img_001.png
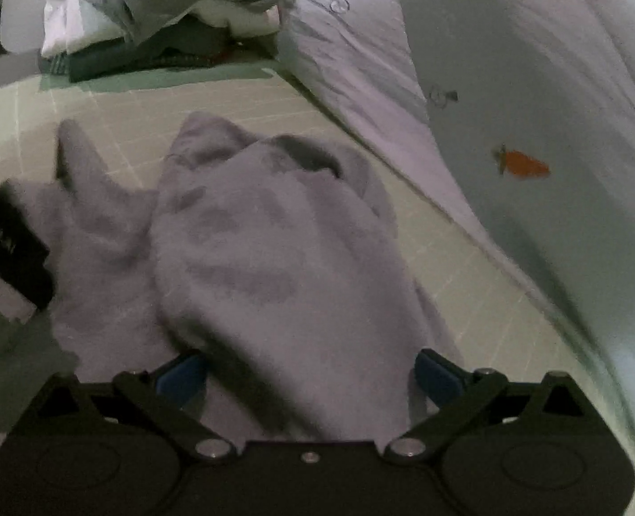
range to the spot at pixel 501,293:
27 cm
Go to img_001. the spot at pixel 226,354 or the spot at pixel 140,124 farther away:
The spot at pixel 140,124
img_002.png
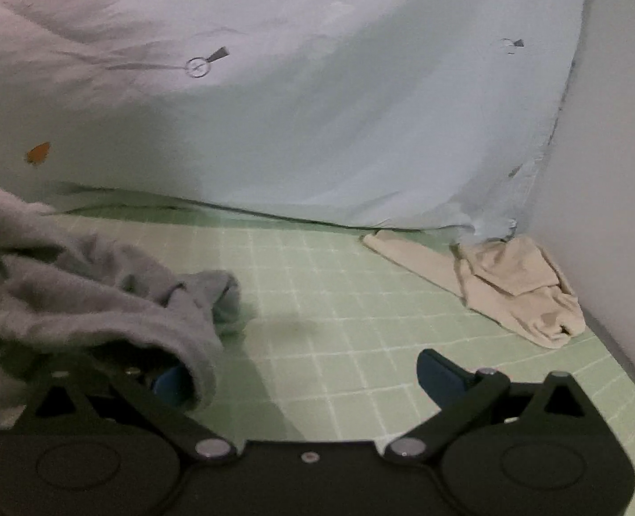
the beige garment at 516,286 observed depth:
49 cm
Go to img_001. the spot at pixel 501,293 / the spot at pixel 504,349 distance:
7 cm
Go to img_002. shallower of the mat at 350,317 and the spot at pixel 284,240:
The mat at 350,317
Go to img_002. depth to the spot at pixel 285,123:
39 cm
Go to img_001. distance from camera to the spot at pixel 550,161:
25 cm
